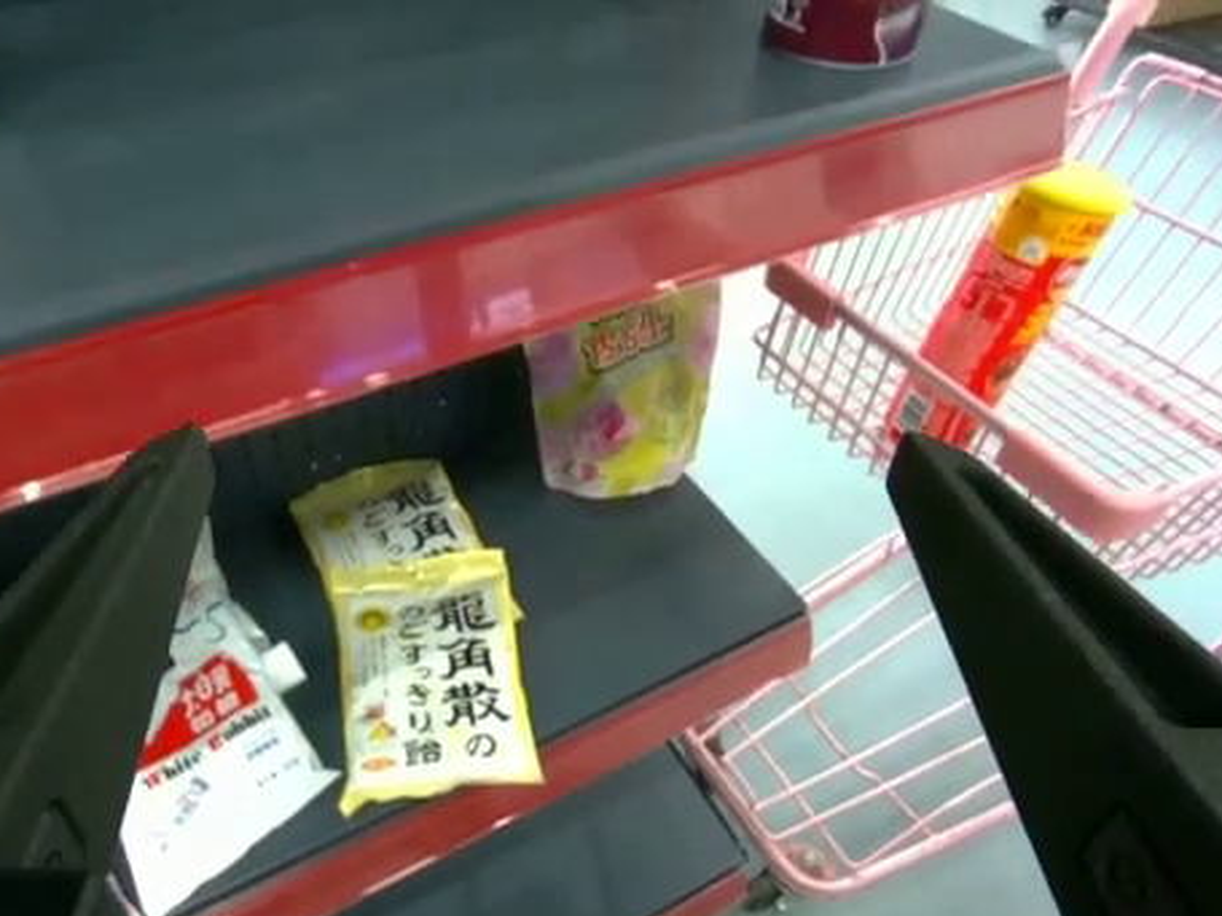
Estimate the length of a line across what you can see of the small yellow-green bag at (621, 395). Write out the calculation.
Physical size ≈ 15.3 cm
Edge pixels: (532, 410), (710, 382)
Size in pixels = √((710 - 532)² + (410 - 382)²) = 180 px
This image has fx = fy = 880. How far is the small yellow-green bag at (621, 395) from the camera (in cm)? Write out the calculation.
Distance from the camera = focal length × physical size / size in pixels = 880 × 15.3 / 180 = 74.8 cm
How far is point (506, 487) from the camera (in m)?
0.766
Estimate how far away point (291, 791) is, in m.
0.570
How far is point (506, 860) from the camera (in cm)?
93.8
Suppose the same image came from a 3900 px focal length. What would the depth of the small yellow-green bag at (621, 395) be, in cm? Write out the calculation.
Distance from the camera = focal length × physical size / size in pixels = 3900 × 15.3 / 180 = 331.5 cm
